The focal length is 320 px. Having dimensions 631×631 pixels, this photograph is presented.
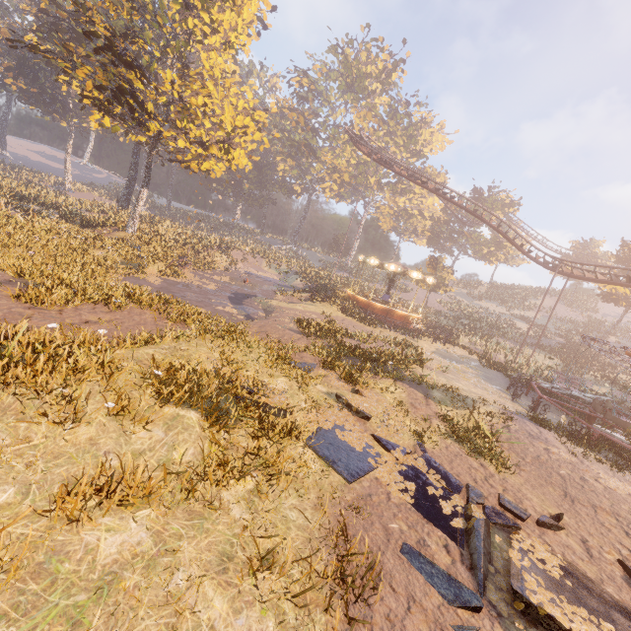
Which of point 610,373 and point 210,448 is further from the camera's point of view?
point 610,373

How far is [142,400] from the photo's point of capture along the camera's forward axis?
20.0 ft

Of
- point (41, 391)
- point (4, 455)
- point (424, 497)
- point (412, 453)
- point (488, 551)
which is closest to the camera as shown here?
point (4, 455)

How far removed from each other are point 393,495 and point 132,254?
19687 mm

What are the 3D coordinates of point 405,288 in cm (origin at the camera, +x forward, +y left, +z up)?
(5691, -1627, 489)

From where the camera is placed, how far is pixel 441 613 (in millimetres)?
4199

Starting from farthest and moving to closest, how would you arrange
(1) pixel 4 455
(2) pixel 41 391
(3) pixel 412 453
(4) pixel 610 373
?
1. (4) pixel 610 373
2. (3) pixel 412 453
3. (2) pixel 41 391
4. (1) pixel 4 455

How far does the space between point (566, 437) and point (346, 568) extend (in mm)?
12130

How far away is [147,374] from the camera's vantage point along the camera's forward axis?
6719 millimetres

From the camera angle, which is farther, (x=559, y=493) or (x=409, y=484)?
(x=559, y=493)

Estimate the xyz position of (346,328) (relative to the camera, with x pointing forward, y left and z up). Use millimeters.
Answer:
(18312, -1803, -773)

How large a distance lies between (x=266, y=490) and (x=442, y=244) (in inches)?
2465

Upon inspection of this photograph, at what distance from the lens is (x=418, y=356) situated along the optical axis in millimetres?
15984

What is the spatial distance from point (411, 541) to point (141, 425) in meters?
5.03

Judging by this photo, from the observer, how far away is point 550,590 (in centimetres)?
484

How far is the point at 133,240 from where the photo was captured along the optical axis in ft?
74.6

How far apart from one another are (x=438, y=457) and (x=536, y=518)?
7.36 feet

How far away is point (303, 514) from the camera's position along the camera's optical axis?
4938 mm

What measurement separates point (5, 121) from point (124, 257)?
251ft

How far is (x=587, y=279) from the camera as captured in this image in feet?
81.9

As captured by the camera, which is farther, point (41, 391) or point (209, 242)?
point (209, 242)

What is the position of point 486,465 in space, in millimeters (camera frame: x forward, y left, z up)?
(8609, -4668, -4103)

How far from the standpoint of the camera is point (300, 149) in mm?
56344
